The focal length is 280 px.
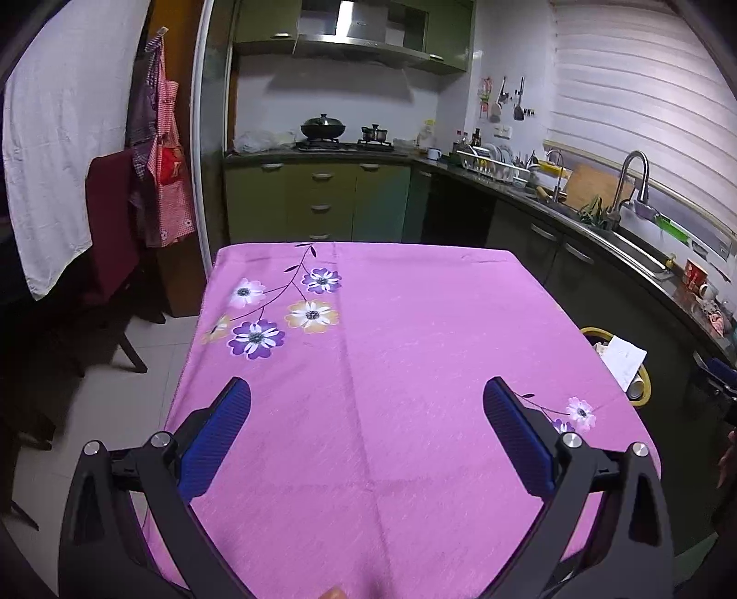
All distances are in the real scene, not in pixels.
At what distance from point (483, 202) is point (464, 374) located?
116.5 cm

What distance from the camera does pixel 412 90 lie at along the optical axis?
1923 mm

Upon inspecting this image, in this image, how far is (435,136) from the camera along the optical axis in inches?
85.47

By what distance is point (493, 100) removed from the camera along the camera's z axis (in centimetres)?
154.4

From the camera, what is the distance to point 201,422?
76mm

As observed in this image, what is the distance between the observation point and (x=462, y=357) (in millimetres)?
344

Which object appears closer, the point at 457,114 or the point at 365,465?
the point at 365,465

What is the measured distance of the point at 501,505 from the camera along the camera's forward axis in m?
0.184

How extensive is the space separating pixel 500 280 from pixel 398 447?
40.3 cm

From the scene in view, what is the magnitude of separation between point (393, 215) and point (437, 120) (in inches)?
42.94

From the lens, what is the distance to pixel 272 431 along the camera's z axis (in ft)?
0.779

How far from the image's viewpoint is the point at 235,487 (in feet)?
0.600

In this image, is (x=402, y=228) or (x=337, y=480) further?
(x=402, y=228)

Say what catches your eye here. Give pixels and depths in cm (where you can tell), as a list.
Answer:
- smooth pink floral cloth (414, 346): 35.3 cm
- yellow-rimmed bin (644, 390)

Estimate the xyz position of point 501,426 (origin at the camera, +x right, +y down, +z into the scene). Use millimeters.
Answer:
(51, 47, 91)

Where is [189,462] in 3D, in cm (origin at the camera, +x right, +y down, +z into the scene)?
(-5.1, 4.6, 6.0)

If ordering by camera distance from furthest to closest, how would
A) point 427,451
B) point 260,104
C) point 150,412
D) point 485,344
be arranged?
point 260,104 → point 150,412 → point 485,344 → point 427,451

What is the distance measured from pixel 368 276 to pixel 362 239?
5.335 ft
